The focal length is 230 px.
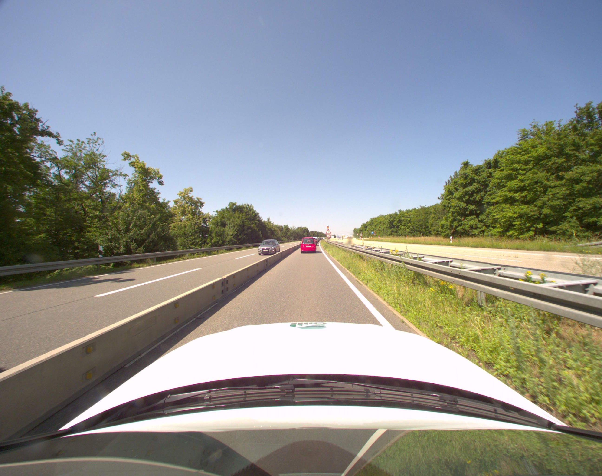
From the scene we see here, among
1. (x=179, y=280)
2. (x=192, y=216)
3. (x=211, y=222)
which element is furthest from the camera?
(x=211, y=222)

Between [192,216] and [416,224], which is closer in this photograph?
[192,216]

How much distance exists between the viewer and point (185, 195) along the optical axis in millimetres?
31269

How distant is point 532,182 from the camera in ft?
68.4

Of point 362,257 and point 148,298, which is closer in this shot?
point 148,298

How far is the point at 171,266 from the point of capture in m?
13.6

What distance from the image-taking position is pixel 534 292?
8.62 ft

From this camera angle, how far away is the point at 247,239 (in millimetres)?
40848

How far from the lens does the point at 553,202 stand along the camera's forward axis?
17142 millimetres

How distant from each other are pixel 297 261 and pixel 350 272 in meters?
6.39

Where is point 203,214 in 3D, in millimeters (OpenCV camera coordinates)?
(-14697, -3157, 32424)

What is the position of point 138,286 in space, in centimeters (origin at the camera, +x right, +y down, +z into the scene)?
(-568, 167, 766)

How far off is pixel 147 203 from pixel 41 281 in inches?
885

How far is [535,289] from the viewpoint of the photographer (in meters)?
2.59

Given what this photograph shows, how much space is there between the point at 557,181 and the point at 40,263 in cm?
2866

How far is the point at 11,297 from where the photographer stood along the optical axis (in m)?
2.72

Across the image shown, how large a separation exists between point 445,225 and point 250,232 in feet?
108

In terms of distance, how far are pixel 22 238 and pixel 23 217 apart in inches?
81.1

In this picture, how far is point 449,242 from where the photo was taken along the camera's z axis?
79.2ft

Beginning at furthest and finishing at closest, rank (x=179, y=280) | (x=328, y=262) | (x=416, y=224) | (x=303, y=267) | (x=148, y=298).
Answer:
(x=416, y=224), (x=328, y=262), (x=303, y=267), (x=179, y=280), (x=148, y=298)

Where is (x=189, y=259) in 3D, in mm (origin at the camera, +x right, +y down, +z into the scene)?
(-9570, 1849, 18620)

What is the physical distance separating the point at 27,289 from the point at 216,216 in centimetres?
4458

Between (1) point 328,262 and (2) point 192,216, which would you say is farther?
(2) point 192,216
